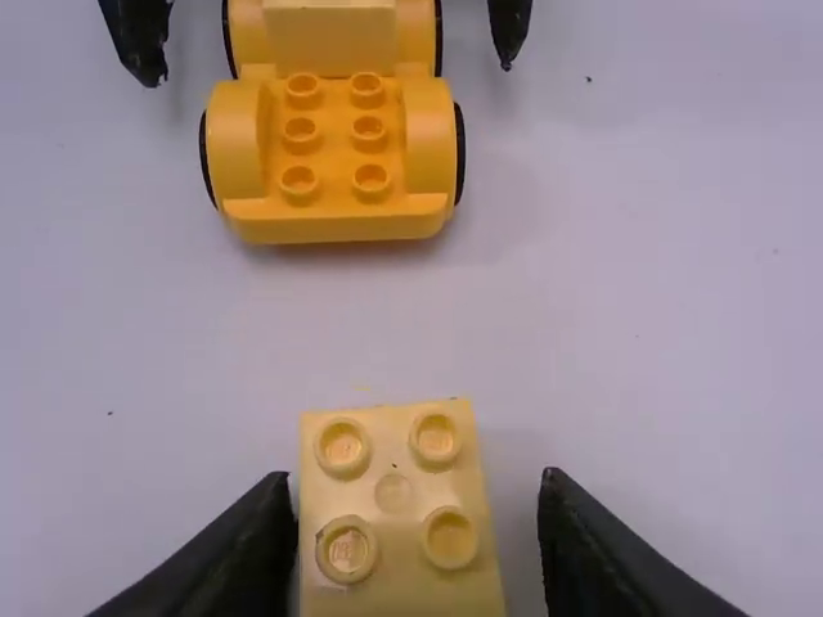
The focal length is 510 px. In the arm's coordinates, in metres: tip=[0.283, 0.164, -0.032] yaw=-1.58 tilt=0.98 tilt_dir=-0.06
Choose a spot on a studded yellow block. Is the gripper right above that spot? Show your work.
Studded yellow block: at (395, 519)
Where the gripper would land: (416, 499)
Offset right in the picture ≈ -0.004 m
Offset up in the picture ≈ -0.005 m
Picture right, in the arm's axes = (cos(yaw), sin(yaw)) = (cos(-1.58), sin(-1.58)) = (-0.009, -1.000)
Picture up, in the arm's axes = (-sin(yaw), cos(yaw)) = (1.000, -0.009)
Move = offset right × picture right + offset up × picture up = -0.004 × (-0.009, -1.000) + (-0.005) × (1.000, -0.009) = (-0.005, 0.004) m
Goal = tip + move = (0.283, 0.164) + (-0.005, 0.004) = (0.278, 0.168) m
Length of the move = √((-0.005)² + 0.004²) = 0.006 m
Lined up (within 0.02 m)? 0.006 < 0.02, so yes
